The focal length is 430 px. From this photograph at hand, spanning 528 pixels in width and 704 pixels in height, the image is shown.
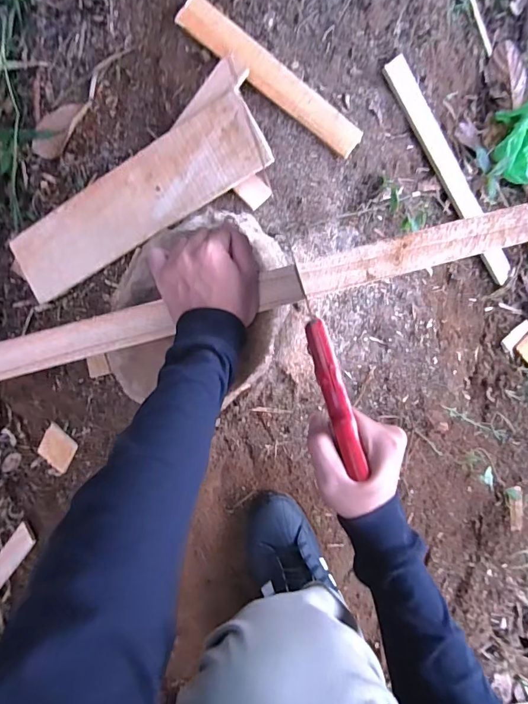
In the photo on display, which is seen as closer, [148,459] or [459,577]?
[148,459]

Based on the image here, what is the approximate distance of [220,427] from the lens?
59.3cm

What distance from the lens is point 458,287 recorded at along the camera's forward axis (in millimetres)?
727

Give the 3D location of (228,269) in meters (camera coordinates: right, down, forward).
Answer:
(-0.032, -0.073, 0.398)

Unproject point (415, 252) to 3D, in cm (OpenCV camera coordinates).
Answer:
(15.2, -9.7, 43.6)

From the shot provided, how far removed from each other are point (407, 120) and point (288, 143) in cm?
19.5

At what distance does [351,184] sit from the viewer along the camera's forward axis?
2.066ft

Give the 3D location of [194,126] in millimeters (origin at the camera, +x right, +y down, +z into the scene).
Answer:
(-91, -295, 585)

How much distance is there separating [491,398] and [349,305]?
310 millimetres

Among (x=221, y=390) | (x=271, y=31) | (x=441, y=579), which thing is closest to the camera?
(x=221, y=390)

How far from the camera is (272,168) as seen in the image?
0.610m

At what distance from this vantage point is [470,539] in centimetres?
70.8

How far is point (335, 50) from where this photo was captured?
2.056ft

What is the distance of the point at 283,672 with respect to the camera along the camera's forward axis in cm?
20.0

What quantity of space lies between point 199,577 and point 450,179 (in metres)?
0.724

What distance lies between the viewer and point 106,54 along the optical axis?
0.623 meters

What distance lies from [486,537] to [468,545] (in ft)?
0.115

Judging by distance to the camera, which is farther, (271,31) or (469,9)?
(469,9)

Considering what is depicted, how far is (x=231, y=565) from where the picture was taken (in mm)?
620

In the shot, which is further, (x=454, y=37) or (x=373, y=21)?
(x=454, y=37)

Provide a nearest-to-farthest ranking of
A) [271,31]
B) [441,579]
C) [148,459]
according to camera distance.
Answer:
[148,459] < [271,31] < [441,579]

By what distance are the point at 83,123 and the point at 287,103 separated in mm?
289

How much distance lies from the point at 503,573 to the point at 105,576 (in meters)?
0.761
